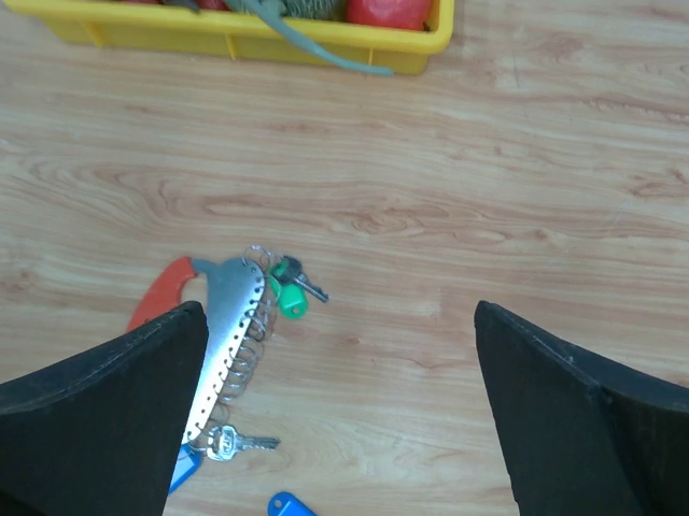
Query: depth from camera for pixel (121, 30)
Answer in inches. Number only.
Result: 15.8
Query: What's the camera's distance to pixel (159, 85) (inches)? Number only.
Result: 16.6
Query: For this image, determine the depth of pixel (623, 346). Answer in inches. Number only.
Result: 14.7
Query: If I'm looking through this camera, how far away is pixel (145, 203) (inches)? Number only.
Result: 15.5
Query: What distance is pixel (672, 337) from the camera at (inches)? Number only.
Result: 14.8
